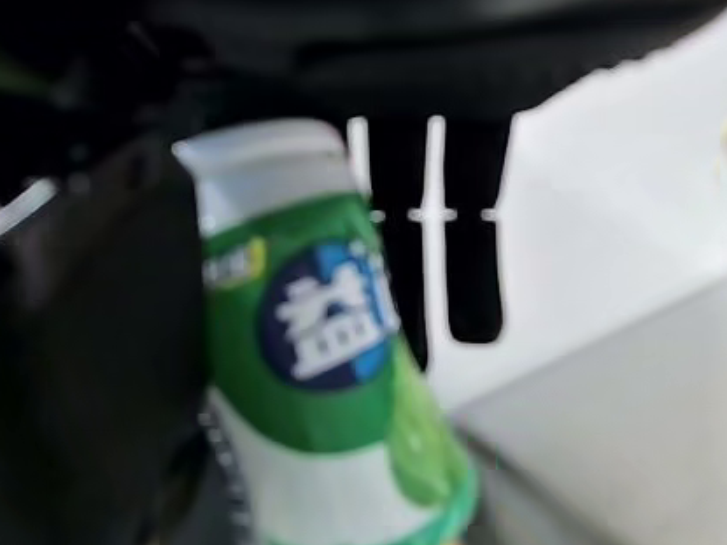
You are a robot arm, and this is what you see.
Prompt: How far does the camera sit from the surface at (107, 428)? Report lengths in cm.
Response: approx. 7.9 centimeters

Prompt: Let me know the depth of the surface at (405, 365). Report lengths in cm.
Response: approx. 9.5 centimeters

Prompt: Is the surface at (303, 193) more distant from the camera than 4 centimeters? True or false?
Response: true

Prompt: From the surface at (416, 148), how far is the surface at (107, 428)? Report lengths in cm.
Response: approx. 8.1 centimeters

